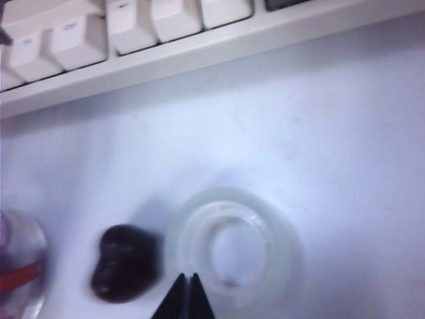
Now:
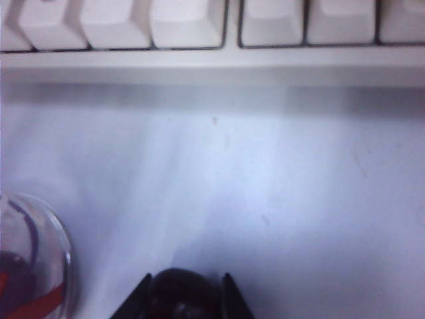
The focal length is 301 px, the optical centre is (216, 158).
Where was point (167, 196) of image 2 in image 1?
[106, 183]
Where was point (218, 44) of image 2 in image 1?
[105, 58]
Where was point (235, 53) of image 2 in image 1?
[116, 61]
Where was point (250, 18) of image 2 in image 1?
[115, 34]
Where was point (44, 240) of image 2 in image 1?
[17, 231]
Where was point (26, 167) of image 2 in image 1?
[9, 185]
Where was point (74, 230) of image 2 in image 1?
[45, 224]
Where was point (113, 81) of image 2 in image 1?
[50, 103]
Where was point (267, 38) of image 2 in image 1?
[132, 45]
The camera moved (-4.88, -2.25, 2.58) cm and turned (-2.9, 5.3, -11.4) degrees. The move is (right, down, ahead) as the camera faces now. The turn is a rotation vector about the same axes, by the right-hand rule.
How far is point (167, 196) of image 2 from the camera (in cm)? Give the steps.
Match in image 1: (106, 183)
Lens distortion: small
Corrected for the turn = (106, 183) rotated by (2.9, -5.3, 11.4) degrees = (72, 143)
Parallax in x = 72 − 167 = -95 px
Pixels from centre = 72 − 216 = -144 px
Depth = (focal length × move right − pixels from centre × move ahead) / parallax = (301 × (-4.88) − (-144) × 2.58) / (-95) = (-1468.88 − (-371.52)) / (-95) = -1097.36 / (-95) = 11.6 cm
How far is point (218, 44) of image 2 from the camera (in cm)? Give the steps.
Match in image 1: (105, 58)
Lens distortion: small
Corrected for the turn = (105, 58) rotated by (2.9, -5.3, 11.4) degrees = (95, 13)
Parallax in x = 95 − 218 = -123 px
Pixels from centre = 95 − 216 = -121 px
Depth = (focal length × move right − pixels from centre × move ahead) / parallax = (301 × (-4.88) − (-121) × 2.58) / (-123) = (-1468.88 − (-312.18)) / (-123) = -1156.7 / (-123) = 9.4 cm
